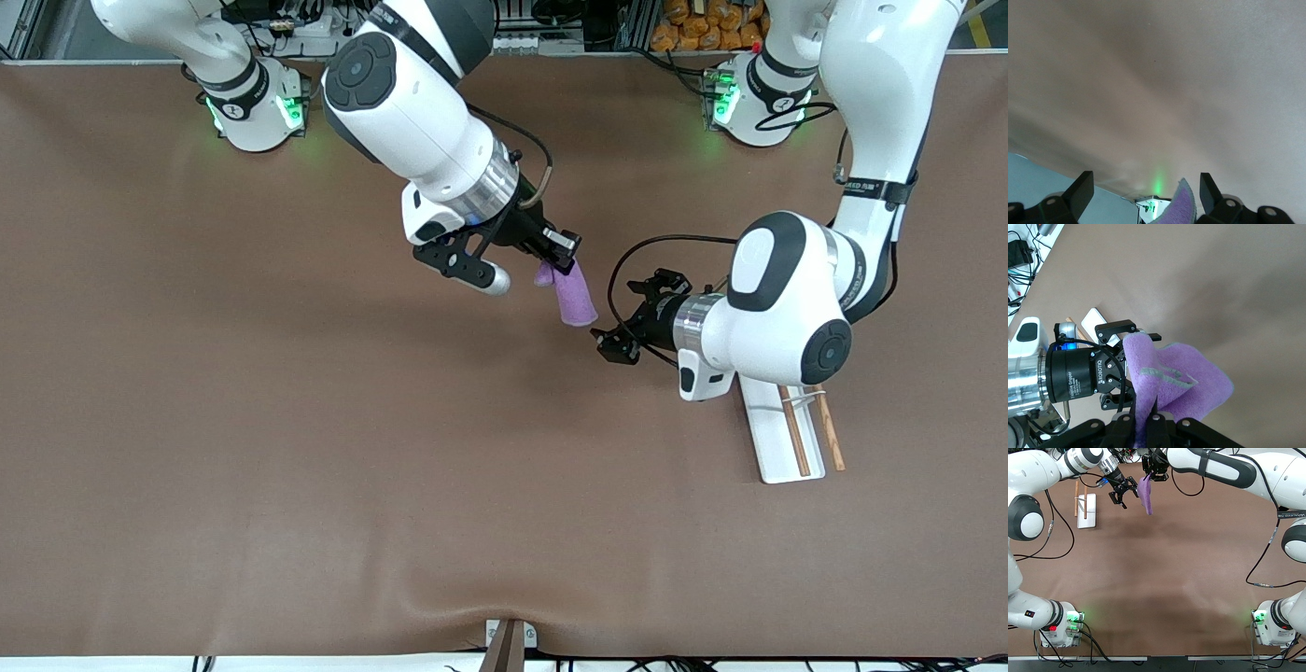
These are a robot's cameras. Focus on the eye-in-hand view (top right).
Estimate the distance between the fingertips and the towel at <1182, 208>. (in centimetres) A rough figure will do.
4 cm

